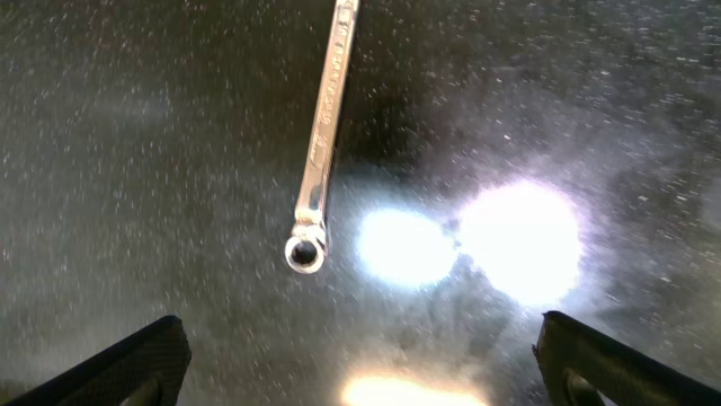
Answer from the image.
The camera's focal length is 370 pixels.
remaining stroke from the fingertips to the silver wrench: 9.7 centimetres
